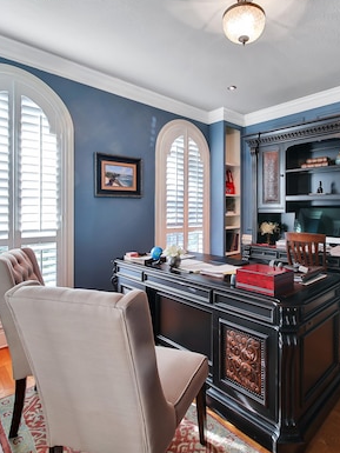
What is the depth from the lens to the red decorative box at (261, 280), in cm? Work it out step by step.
Edge pixels: (235, 273), (294, 285)
Real size across the line of sight ≈ 34.2 cm
Size in pixels = √((294 − 235)² + (285 − 273)²) = 60 px
Focal length ≈ 280 px
Distance = focal length × real size ÷ size in pixels = 280 × 34.2 ÷ 60 = 159.6 cm
